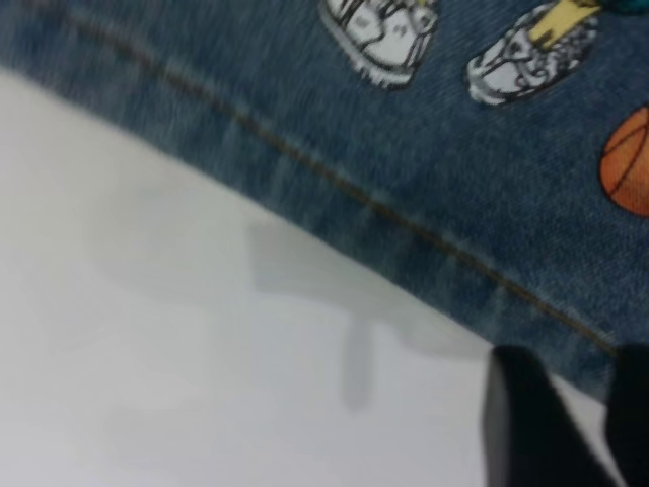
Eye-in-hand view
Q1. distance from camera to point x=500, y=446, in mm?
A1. About 95 mm.

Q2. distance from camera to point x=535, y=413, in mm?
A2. About 100 mm.

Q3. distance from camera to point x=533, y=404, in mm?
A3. About 102 mm.

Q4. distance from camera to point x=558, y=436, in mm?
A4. About 94 mm.

